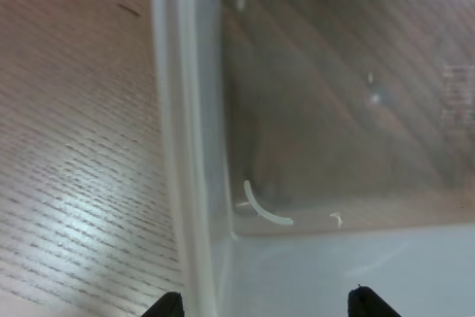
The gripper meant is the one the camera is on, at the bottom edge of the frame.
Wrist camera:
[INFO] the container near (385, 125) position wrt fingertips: Right 0.069 m / up 0.012 m / forward 0.142 m.
